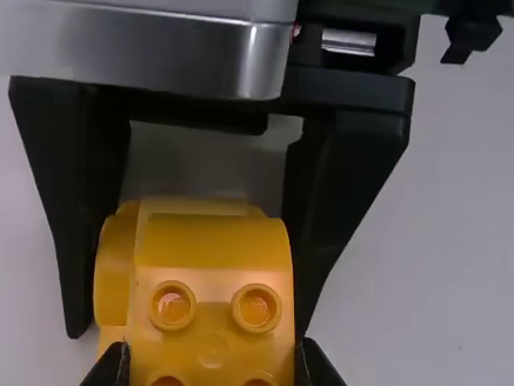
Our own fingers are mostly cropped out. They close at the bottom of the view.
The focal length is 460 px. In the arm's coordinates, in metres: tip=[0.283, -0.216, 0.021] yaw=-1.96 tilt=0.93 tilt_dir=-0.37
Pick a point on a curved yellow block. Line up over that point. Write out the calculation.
Curved yellow block: pixel (212, 323)
Spot straight below the gripper: (198, 370)
Error right in the picture ~ 0.003 m
Error up in the picture ~ 0.008 m
Picture right, in the arm's axes = (cos(yaw), sin(yaw)) = (cos(-1.96), sin(-1.96)) = (-0.379, -0.925)
Picture up, in the arm's axes = (-sin(yaw), cos(yaw)) = (0.925, -0.379)
Move = error right * picture right + error up * picture up = 0.003 * (-0.379, -0.925) + 0.008 * (0.925, -0.379) = (0.006, -0.006) m
Target = tip + move = (0.283, -0.216) + (0.006, -0.006) = (0.289, -0.222) m
Distance to move = sqrt(0.006**2 + (-0.006)**2) = 0.008 m
Lined up before the move (within 0.02 m)? 0.008 < 0.02, so yes
